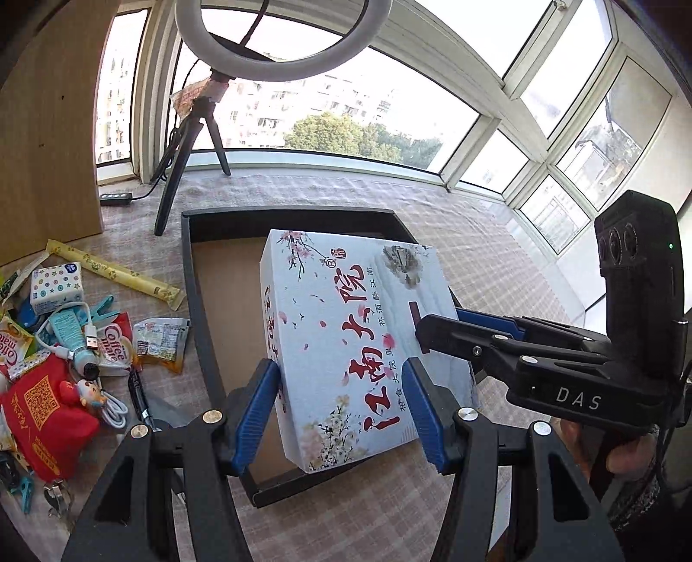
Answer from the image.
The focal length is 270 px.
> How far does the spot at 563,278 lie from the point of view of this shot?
109.1 cm.
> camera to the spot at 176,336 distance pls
22.8 cm.
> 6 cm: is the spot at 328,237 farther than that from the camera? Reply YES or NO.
YES.
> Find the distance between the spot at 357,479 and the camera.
22.2 cm.
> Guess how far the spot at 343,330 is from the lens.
12.5 cm.
